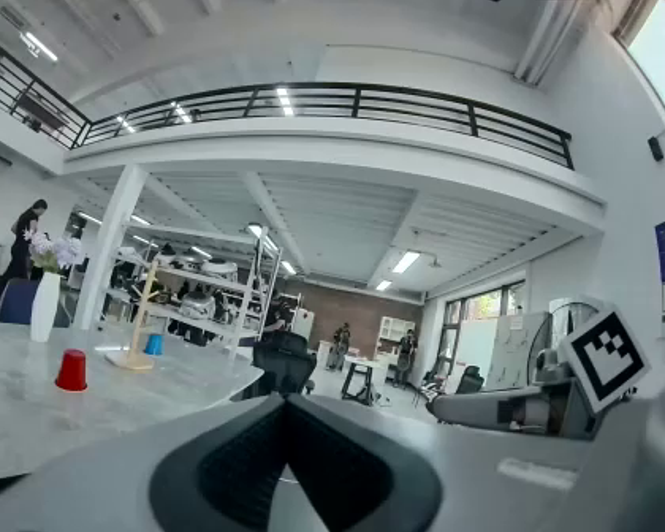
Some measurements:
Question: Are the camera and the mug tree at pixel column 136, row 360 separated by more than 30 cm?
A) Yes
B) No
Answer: A)

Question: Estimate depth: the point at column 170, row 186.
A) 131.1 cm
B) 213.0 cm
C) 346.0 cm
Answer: C)

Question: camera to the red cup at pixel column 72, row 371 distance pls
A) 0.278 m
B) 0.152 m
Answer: A)

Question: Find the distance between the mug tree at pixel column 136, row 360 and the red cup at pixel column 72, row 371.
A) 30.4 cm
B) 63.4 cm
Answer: A)

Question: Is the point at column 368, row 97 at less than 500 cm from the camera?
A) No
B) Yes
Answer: B)

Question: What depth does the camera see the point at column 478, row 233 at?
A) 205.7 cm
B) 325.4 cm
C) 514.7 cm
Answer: B)

